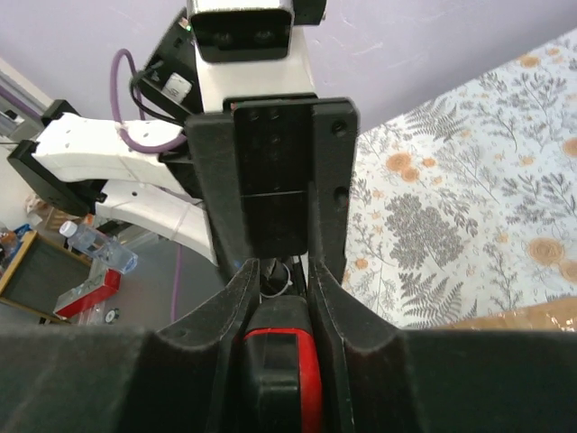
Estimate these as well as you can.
Query: Estimate the distance from the camera to the black-and-red cutter at pixel (281, 370). Use mm. No need to be exact.
Result: Depth: 69 millimetres.
Query: Estimate the distance from the camera to the spot at (29, 50). Use mm. No need to be exact.
Result: Depth: 582 millimetres.
Query: Estimate the distance from the camera to the spot at (58, 74). Use mm. No need to be exact.
Result: Depth: 618 millimetres.
Query: Estimate the distance from the camera to the spot at (274, 181). Use mm. No need to be exact.
Result: Depth: 193 millimetres.
Query: Estimate the distance from the camera to the spot at (542, 314). Use mm. No need to be exact.
Result: Depth: 241 millimetres.
Query: Estimate the distance from the camera to the spot at (401, 161). Use mm. No need to be exact.
Result: Depth: 654 millimetres.
